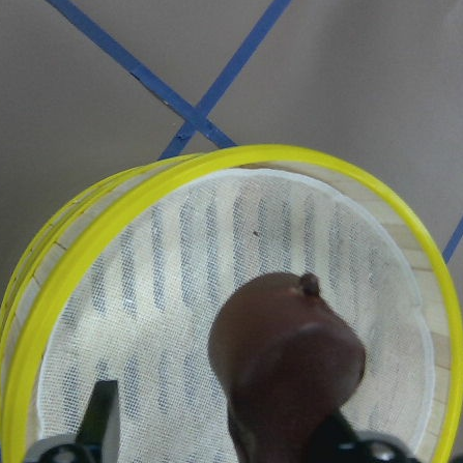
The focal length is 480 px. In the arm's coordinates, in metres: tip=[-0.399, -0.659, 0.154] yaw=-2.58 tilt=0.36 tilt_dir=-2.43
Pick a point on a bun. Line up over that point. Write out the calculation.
Bun: pixel (286, 355)
Spot straight below the gripper: (206, 404)
Offset right in the picture ≈ 0.006 m
Offset up in the picture ≈ 0.027 m
Picture right, in the arm's axes = (cos(yaw), sin(yaw)) = (cos(-2.58), sin(-2.58)) = (-0.846, -0.533)
Picture up, in the arm's axes = (-sin(yaw), cos(yaw)) = (0.533, -0.846)
Move = offset right × picture right + offset up × picture up = 0.006 × (-0.846, -0.533) + 0.027 × (0.533, -0.846) = (0.009, -0.026) m
New position = tip + move = (-0.399, -0.659) + (0.009, -0.026) = (-0.390, -0.685) m
Length of the move = √(0.009² + (-0.026)²) = 0.028 m
Lined up before moving (within 0.02 m)? 0.028 ≥ 0.02, so no
